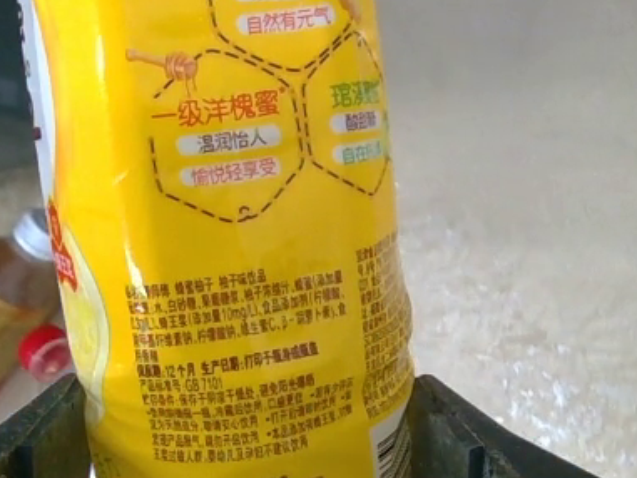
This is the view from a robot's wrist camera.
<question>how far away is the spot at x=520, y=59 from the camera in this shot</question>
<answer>333 mm</answer>
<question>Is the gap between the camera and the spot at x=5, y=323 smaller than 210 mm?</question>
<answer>No</answer>
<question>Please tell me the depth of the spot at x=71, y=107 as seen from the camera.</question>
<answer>96 mm</answer>
